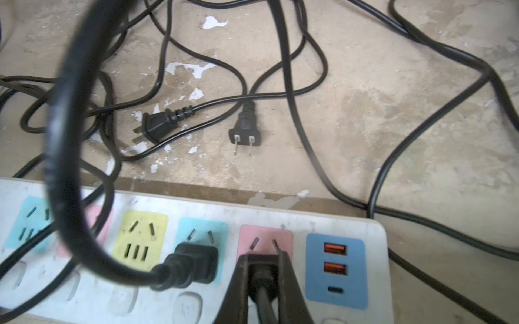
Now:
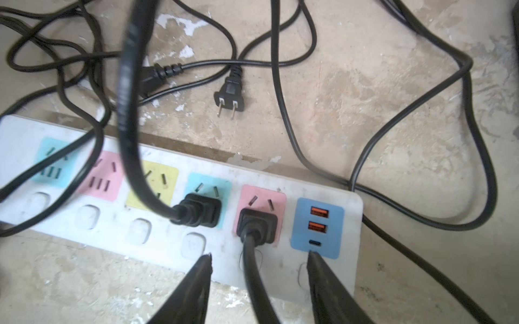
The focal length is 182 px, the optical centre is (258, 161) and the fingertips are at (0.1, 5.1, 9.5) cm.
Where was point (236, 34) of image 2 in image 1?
[244, 71]
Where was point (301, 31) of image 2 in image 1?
[309, 59]
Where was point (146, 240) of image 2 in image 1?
[131, 308]
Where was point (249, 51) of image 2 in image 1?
[259, 85]
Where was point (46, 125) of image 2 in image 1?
[30, 184]
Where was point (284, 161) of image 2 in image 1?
[314, 194]
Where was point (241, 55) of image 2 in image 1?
[252, 90]
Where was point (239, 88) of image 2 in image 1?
[253, 122]
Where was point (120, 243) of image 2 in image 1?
[102, 316]
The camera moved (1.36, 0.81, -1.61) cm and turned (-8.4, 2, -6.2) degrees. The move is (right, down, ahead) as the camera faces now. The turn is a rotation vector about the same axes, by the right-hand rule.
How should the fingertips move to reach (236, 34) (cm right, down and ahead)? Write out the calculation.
Same point in image 1: (244, 71)
Lens distortion: small
Corrected for the turn = (244, 71) rotated by (8.4, -2, 6.2) degrees = (248, 33)
Parallax in x = 248 - 236 = 12 px
Pixels from centre = 248 - 258 = -10 px
Depth = (focal length × move right - pixels from centre × move ahead) / parallax = (182 × 1.36 - (-10) × (-1.61)) / 12 = (247.52 - 16.1) / 12 = 231.42 / 12 = 19.3 cm
Right of the camera ≈ -2.3 cm
Down from the camera ≈ -12.6 cm
From the fingertips = (right, down, depth) - fingertips = (-2.3, -12.6, 19.3) - (0.1, 5.1, 9.5) = (-2.4, -17.7, 9.8) cm
Would the fingertips close on that exact spot? no
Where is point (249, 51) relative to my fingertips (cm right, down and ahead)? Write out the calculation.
Same point in image 1: (259, 85)
Lens distortion: small
Corrected for the turn = (259, 85) rotated by (8.4, -2, 6.2) degrees = (263, 52)
Parallax in x = 263 - 249 = 14 px
Pixels from centre = 263 - 258 = 5 px
Depth = (focal length × move right - pixels from centre × move ahead) / parallax = (182 × 1.36 - 5 × (-1.61)) / 14 = (247.52 - (-8.05)) / 14 = 255.57 / 14 = 18.3 cm
Right of the camera ≈ -0.8 cm
Down from the camera ≈ -10.3 cm
From the fingertips = (right, down, depth) - fingertips = (-0.8, -10.3, 18.3) - (0.1, 5.1, 9.5) = (-0.9, -15.4, 8.8) cm
Would the fingertips close on that exact spot? no
